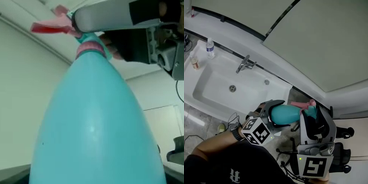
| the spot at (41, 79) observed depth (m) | 1.4 |
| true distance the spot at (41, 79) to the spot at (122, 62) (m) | 2.0 |
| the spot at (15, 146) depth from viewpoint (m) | 0.9 |
